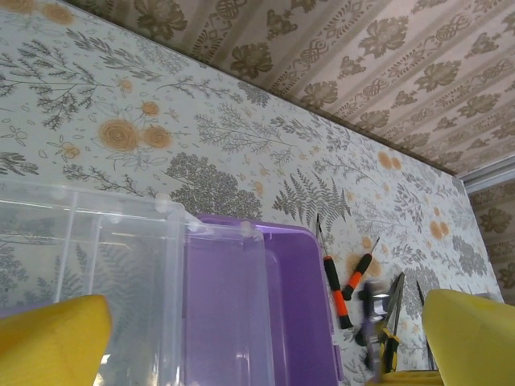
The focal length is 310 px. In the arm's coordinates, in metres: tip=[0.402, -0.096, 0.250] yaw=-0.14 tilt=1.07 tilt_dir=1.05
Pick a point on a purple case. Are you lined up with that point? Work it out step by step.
Purple case: at (306, 359)
Spot straight below the gripper: (113, 345)
Offset right in the picture ~ 0.181 m
Offset up in the picture ~ -0.011 m
Picture right, in the arm's axes = (cos(yaw), sin(yaw)) = (cos(-0.14), sin(-0.14)) = (0.990, -0.140)
Picture up, in the arm's axes = (-sin(yaw), cos(yaw)) = (0.140, 0.990)
Move = offset right * picture right + offset up * picture up = 0.181 * (0.990, -0.140) + (-0.011) * (0.140, 0.990) = (0.178, -0.036) m
Goal = tip + move = (0.402, -0.096) + (0.178, -0.036) = (0.580, -0.132) m
Length of the move = sqrt(0.178**2 + (-0.036)**2) = 0.182 m
Lined up (within 0.02 m)? 0.182 >= 0.02, so no
